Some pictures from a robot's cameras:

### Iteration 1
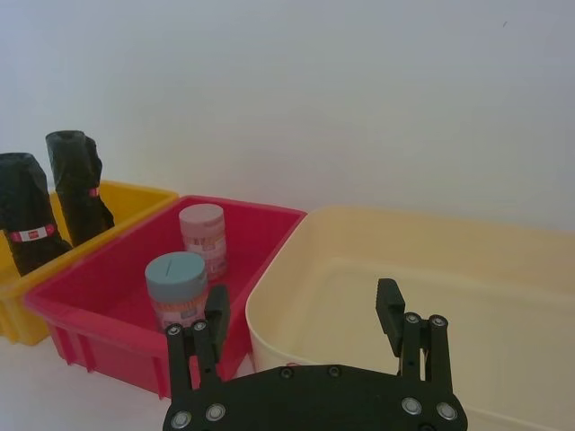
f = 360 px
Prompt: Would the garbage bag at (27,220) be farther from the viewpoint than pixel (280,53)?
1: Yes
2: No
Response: 2

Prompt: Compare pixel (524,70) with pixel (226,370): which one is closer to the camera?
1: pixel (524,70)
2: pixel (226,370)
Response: 2

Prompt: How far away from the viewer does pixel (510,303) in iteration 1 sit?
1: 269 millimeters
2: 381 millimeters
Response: 2

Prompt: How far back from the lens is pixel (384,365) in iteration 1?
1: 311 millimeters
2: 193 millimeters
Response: 1


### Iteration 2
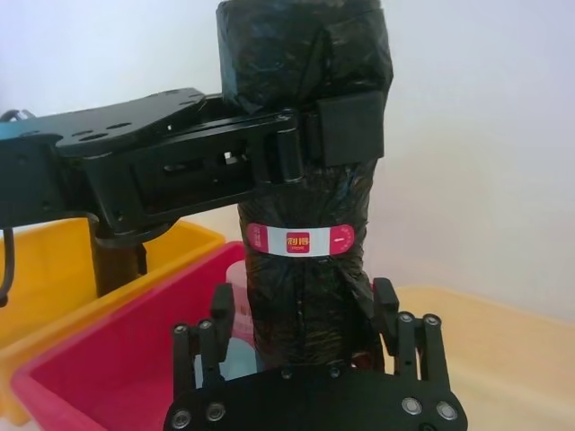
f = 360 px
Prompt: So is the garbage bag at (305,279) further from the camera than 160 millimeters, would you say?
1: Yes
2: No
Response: 2

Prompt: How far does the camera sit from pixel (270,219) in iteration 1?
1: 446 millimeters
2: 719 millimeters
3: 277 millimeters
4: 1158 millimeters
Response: 1

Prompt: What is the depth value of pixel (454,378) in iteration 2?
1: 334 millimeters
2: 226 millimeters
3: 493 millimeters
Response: 1

